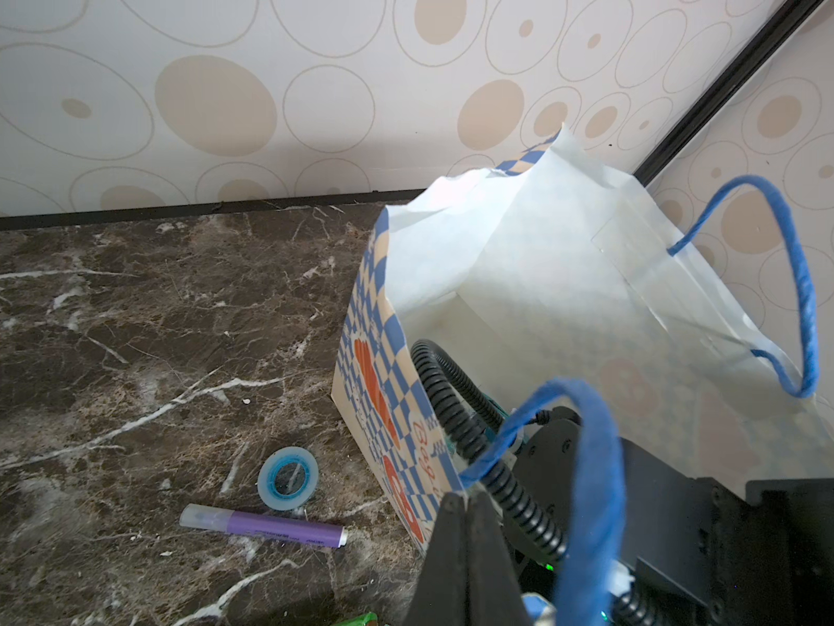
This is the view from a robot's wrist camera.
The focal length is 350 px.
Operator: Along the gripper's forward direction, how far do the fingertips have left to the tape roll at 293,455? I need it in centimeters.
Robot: Still 16.8 centimeters.
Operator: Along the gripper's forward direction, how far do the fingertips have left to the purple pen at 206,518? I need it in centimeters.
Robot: Still 12.4 centimeters.
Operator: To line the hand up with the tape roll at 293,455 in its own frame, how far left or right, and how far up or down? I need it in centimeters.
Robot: Move 15.7 centimeters left and 16.5 centimeters down.
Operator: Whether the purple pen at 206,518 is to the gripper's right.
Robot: no
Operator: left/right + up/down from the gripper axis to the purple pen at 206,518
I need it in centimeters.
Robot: Move 21.4 centimeters left and 18.5 centimeters down.
